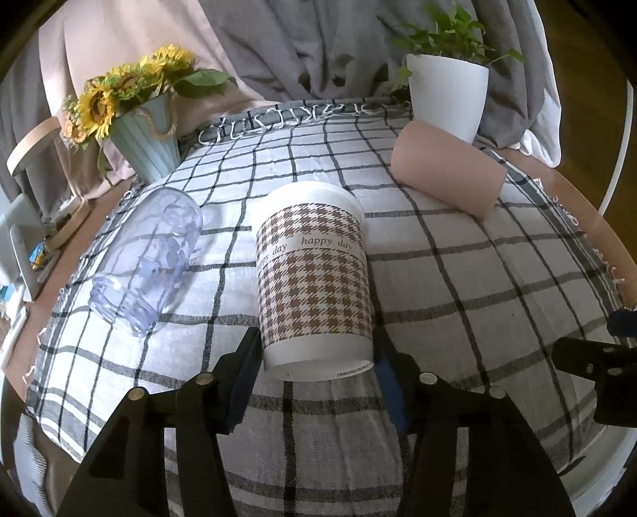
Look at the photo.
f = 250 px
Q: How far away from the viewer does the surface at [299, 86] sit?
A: It's 403 mm away.
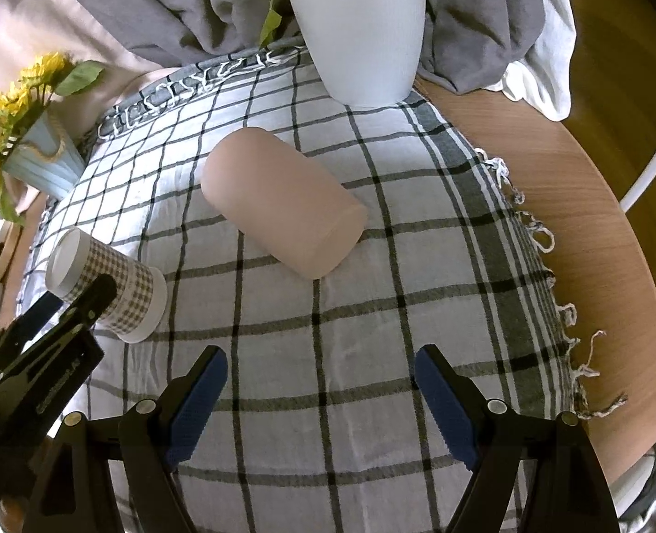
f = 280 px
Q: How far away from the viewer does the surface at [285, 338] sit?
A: It's 180 mm away.
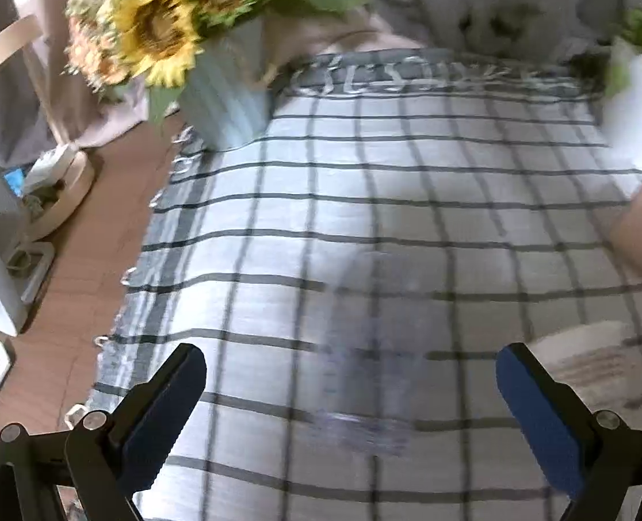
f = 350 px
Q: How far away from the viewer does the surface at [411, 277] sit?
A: It's 280 mm away.
